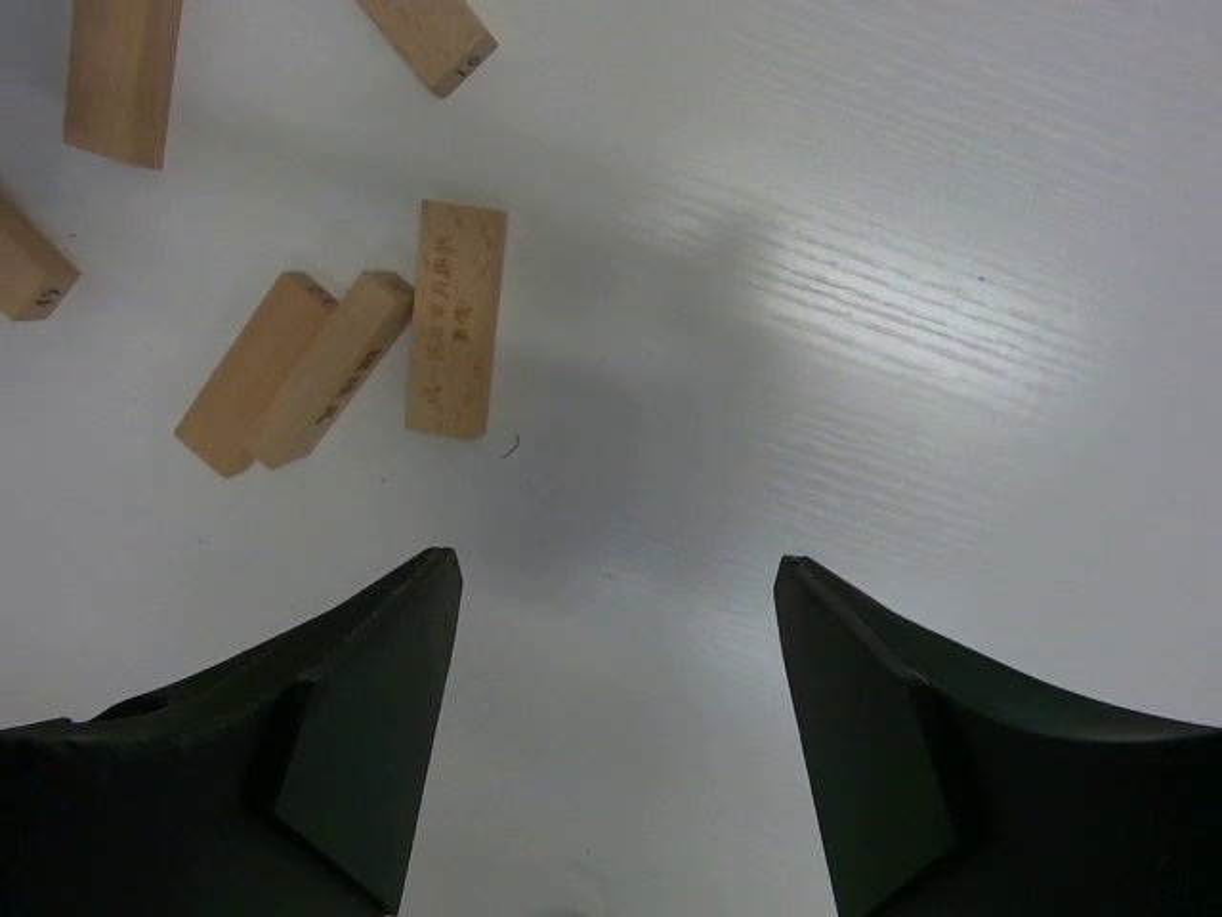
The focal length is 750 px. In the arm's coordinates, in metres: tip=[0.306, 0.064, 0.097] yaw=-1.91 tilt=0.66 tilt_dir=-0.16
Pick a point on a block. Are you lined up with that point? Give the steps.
Block: at (125, 39)
Spot straight below the gripper: (657, 463)
Offset right in the picture ≈ -0.166 m
Offset up in the picture ≈ 0.134 m
Picture right, in the arm's axes = (cos(yaw), sin(yaw)) = (cos(-1.91), sin(-1.91)) = (-0.333, -0.943)
Picture up, in the arm's axes = (-sin(yaw), cos(yaw)) = (0.943, -0.333)
Move = offset right × picture right + offset up × picture up = -0.166 × (-0.333, -0.943) + 0.134 × (0.943, -0.333) = (0.182, 0.112) m
New position = tip + move = (0.306, 0.064) + (0.182, 0.112) = (0.488, 0.176) m
Distance to move = √(0.182² + 0.112²) = 0.214 m
Lined up (within 0.02 m)? 0.214 ≥ 0.02, so no
